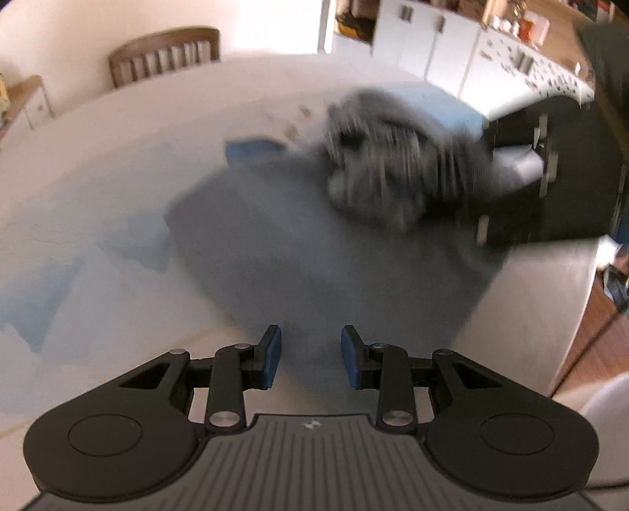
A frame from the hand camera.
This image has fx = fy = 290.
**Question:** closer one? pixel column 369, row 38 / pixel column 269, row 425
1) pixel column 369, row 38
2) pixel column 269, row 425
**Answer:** 2) pixel column 269, row 425

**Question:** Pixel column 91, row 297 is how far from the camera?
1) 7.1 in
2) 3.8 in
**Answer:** 1) 7.1 in

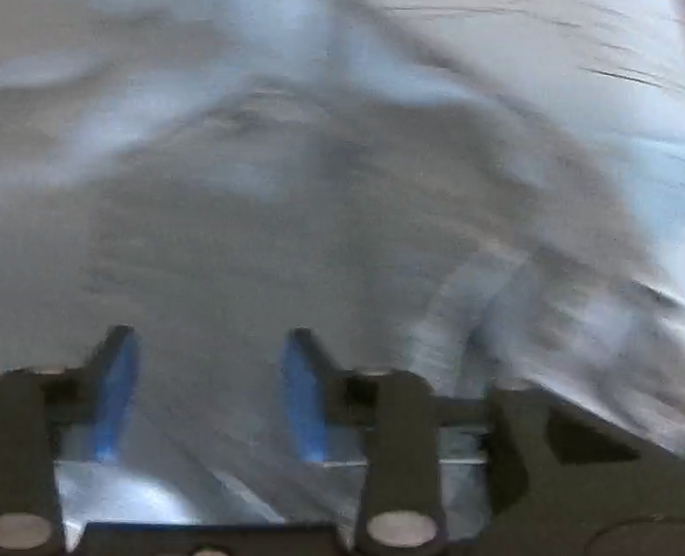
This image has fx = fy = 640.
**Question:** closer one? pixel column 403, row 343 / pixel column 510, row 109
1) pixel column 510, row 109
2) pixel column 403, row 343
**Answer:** 2) pixel column 403, row 343

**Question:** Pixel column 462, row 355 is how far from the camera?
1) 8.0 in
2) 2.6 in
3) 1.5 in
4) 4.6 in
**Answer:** 1) 8.0 in

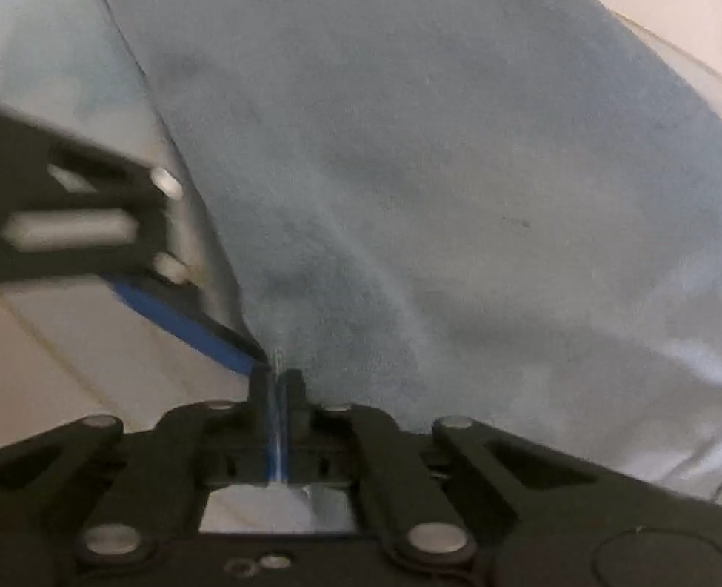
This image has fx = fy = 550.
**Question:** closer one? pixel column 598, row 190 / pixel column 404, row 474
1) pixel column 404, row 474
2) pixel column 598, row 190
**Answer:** 1) pixel column 404, row 474

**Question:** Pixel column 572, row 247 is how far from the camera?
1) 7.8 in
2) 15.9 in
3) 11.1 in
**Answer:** 1) 7.8 in

